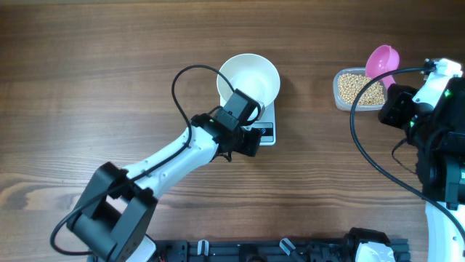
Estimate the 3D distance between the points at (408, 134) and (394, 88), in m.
0.123
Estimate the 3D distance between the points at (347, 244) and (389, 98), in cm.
31.6
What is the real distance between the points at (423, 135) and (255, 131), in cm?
34.8
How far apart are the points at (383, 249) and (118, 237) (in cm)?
50.8
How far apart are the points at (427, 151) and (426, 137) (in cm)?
4.5
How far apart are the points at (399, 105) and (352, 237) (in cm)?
31.1
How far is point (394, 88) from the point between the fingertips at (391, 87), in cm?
2.6
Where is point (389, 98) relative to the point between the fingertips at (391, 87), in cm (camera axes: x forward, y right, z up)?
-1.7, -1.4, -2.3
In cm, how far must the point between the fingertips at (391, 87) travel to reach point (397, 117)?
10.3
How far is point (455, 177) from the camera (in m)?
0.412
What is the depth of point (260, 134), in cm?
74.9
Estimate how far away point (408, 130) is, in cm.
53.3
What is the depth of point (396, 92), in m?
0.549
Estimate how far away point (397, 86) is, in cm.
61.4
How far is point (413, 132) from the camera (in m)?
0.531
